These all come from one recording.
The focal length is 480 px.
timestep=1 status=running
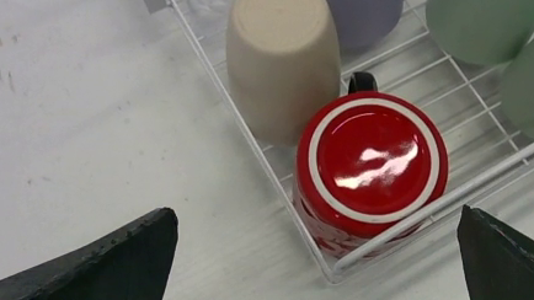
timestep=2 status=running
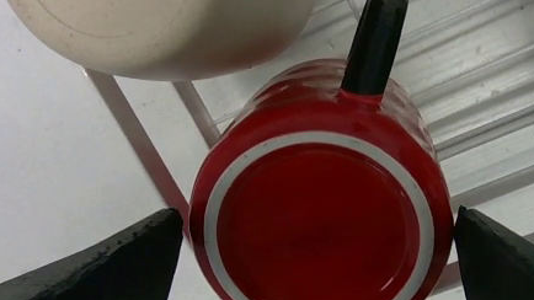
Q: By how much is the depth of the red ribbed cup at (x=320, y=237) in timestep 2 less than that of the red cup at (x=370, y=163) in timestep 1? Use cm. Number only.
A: 11.1
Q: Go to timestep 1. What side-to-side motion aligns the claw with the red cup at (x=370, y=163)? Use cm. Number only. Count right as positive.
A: +2.4
